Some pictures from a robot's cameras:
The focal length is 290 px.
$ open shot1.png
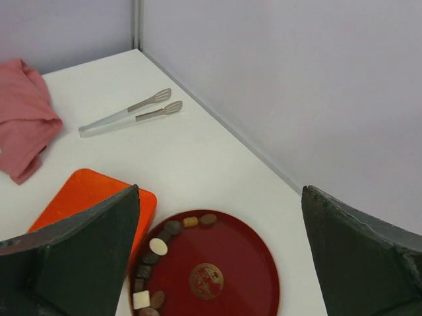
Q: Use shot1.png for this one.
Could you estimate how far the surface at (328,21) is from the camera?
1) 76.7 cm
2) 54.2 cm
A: 2
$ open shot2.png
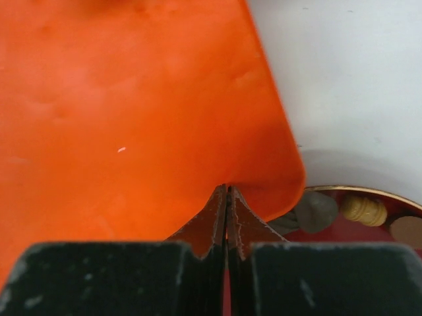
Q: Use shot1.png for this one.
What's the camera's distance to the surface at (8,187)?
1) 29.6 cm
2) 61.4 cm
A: 2
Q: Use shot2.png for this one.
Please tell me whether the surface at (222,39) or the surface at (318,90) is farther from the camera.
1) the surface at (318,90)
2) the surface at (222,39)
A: 1
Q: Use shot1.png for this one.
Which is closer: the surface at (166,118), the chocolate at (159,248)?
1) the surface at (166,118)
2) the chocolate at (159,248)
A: 2
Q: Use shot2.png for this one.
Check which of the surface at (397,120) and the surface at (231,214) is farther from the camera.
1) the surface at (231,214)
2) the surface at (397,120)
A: 2
